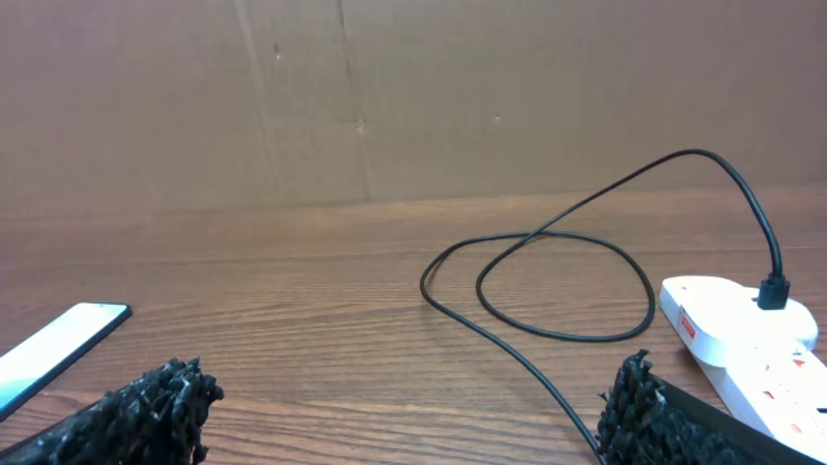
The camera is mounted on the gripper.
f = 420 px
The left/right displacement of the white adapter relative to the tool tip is twenty-two centimetres to the right.
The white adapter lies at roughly twenty-six centimetres from the camera.
